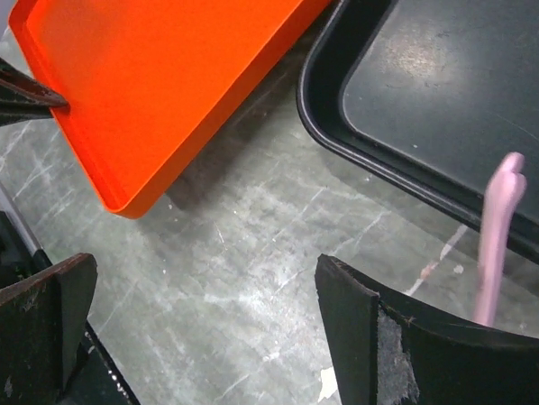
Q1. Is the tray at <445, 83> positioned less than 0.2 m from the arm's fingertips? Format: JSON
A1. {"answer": true}

